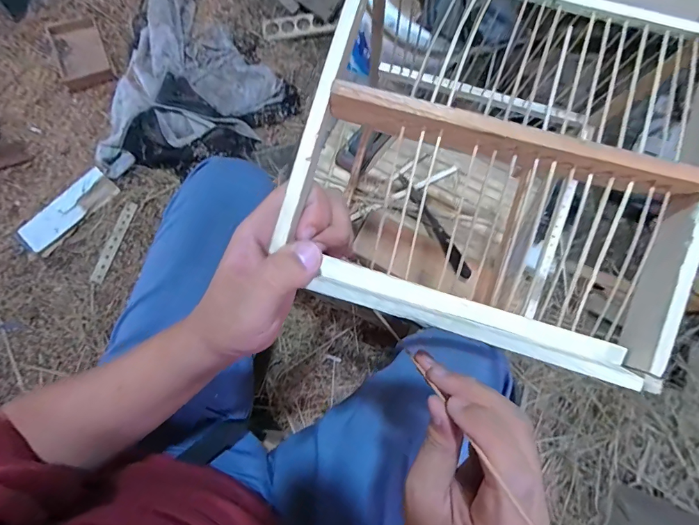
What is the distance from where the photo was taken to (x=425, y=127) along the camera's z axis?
217 mm

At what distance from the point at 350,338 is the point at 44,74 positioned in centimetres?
98.0

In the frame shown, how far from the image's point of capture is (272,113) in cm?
102.2

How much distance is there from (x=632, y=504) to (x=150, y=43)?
1429 mm

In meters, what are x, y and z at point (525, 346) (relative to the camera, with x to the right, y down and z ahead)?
(0.096, 0.046, 0.219)

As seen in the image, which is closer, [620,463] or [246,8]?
[620,463]

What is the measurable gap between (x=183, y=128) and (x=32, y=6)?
0.48m

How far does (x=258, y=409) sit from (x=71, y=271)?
1.713 feet

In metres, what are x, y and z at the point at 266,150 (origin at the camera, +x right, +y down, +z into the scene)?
(-0.213, -0.286, 0.992)

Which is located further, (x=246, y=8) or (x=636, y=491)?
(x=246, y=8)

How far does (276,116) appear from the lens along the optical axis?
102.6cm

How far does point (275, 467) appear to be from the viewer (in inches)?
18.85

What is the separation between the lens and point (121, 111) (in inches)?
35.43

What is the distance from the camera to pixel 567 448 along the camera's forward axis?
34.05 inches

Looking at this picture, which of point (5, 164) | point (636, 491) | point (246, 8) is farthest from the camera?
point (246, 8)

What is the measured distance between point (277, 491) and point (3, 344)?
2.432 feet

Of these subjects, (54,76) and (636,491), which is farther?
(54,76)

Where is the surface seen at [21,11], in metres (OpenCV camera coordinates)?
(-0.805, -0.614, 0.925)

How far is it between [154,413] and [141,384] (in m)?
0.04

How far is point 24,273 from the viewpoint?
0.83 m

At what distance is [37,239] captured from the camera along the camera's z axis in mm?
843

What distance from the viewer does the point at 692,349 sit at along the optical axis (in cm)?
93.0

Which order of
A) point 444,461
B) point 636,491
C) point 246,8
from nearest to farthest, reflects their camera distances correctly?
point 444,461
point 636,491
point 246,8
